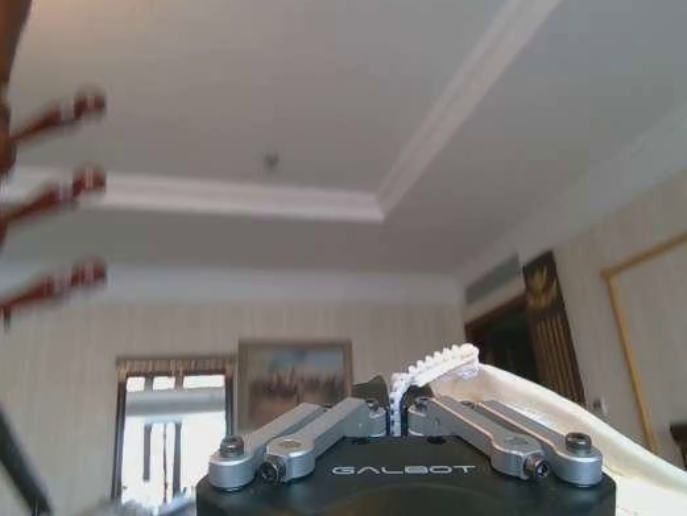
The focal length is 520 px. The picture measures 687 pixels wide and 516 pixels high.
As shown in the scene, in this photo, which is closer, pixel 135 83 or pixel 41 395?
pixel 135 83

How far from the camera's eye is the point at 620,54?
1.945 metres

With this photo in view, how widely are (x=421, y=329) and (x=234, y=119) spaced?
7.724 ft

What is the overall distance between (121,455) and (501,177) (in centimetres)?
274.6

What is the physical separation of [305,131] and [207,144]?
18.49 inches

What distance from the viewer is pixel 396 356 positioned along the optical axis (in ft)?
12.849

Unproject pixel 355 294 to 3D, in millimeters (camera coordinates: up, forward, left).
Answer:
(-287, 4015, -95)

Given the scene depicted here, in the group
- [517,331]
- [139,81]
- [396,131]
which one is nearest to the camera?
[139,81]

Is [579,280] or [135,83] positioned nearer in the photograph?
[135,83]

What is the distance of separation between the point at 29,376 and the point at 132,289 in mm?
796

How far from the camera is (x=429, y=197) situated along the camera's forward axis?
2.920m

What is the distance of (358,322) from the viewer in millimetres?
3937

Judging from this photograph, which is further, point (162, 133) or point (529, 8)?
point (162, 133)

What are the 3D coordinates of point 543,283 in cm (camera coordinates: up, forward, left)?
(-15.6, 317.9, -124.5)

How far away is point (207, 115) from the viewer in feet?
7.540

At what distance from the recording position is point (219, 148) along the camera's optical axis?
2.541m

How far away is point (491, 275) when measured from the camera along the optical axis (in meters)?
3.795

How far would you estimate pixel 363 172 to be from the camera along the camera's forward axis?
2854 millimetres

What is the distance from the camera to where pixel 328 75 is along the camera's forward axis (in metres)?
2.116

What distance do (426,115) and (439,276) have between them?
205.1 cm

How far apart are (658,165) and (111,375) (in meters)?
3.336

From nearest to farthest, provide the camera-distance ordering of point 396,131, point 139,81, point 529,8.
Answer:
point 529,8, point 139,81, point 396,131

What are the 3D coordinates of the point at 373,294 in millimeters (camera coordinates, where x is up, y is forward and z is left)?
(-290, 4058, -241)
